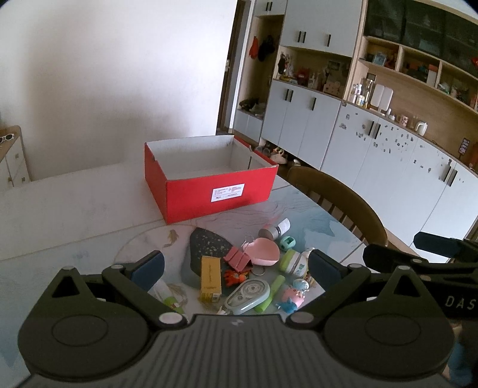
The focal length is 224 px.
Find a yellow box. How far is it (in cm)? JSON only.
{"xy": [211, 279], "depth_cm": 31.9}
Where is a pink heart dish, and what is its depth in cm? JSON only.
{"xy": [264, 253], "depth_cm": 38.5}
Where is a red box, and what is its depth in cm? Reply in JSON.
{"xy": [209, 185], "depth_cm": 43.6}
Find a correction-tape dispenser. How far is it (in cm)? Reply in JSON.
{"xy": [248, 296], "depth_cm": 31.2}
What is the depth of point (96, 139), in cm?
103.2
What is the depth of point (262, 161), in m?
0.56
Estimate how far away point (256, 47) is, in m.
2.52
